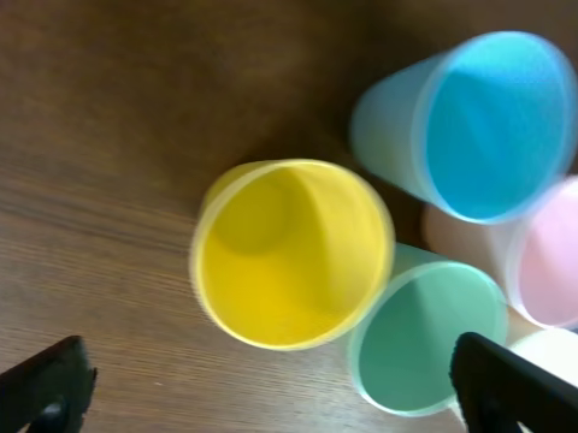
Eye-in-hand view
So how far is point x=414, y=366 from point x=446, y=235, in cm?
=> Estimated: 8.5cm.
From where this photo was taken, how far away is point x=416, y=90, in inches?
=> Somewhere near 6.4in.
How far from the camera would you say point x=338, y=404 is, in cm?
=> Approximately 27.7cm.
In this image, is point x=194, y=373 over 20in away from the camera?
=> No
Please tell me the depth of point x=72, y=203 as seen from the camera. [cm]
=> The depth is 20.2cm.
